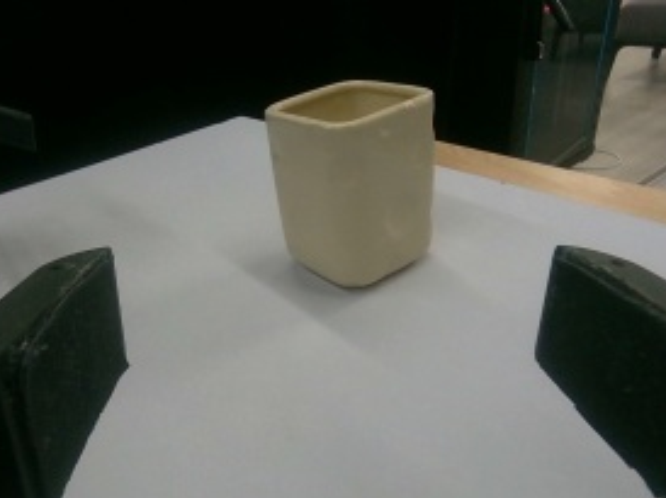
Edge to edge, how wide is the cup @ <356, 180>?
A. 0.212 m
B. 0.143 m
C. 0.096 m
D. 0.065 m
C.
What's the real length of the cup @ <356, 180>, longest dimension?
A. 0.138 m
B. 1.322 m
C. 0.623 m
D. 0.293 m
A.
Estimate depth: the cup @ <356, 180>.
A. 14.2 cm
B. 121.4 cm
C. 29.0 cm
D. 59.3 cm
C.
